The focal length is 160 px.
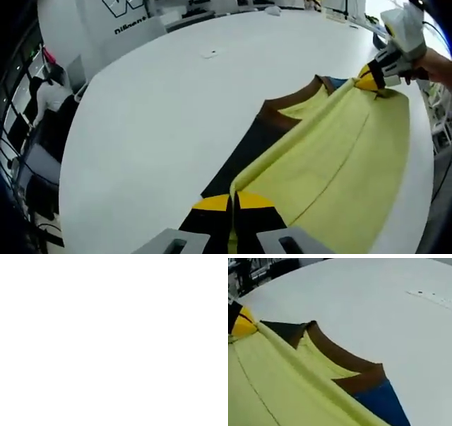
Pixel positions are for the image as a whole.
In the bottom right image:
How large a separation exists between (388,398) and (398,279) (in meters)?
0.361

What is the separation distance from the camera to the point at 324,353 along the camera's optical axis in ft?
0.635

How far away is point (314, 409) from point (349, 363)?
6.3 cm

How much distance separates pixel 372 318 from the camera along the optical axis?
24.9 cm

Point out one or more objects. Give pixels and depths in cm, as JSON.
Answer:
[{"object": "yellow garment", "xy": [269, 416], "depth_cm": 13.5}]

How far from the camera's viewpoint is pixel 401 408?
12.3cm

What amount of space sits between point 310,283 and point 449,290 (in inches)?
14.41

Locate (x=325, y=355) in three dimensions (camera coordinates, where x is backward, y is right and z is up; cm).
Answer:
(-19.2, -1.7, -1.5)

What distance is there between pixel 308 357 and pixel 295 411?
0.071 m

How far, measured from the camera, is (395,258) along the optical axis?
0.653 m

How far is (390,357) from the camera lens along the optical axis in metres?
0.181

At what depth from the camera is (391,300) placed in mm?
292

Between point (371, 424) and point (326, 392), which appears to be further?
point (326, 392)

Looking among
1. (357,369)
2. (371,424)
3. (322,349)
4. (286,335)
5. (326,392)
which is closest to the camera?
(371,424)

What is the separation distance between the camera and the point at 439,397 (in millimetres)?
131

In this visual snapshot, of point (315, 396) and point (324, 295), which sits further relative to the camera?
point (324, 295)

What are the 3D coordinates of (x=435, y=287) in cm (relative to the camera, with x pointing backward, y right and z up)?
(-36.3, 23.3, 15.9)

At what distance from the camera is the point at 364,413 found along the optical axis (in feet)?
0.383
